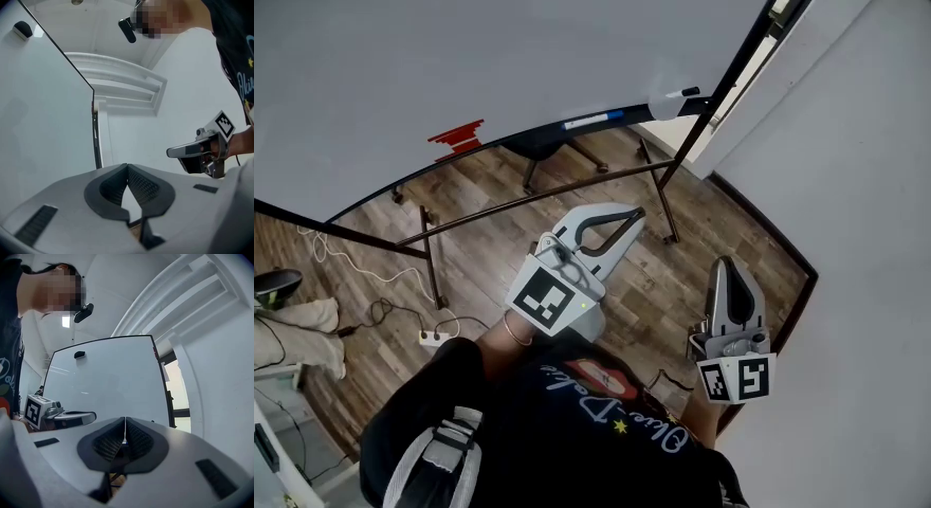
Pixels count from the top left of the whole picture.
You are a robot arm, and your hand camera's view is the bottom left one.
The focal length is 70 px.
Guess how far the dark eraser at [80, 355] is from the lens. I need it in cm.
Approximately 61.1 centimetres.
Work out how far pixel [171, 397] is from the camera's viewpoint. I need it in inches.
Approximately 19.1 inches.
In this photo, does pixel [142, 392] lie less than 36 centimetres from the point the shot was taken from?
No.
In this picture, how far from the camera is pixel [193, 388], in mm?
Approximately 550 millimetres.
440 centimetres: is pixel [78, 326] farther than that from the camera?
No.
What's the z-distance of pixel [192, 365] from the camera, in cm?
Approximately 58.8 centimetres.
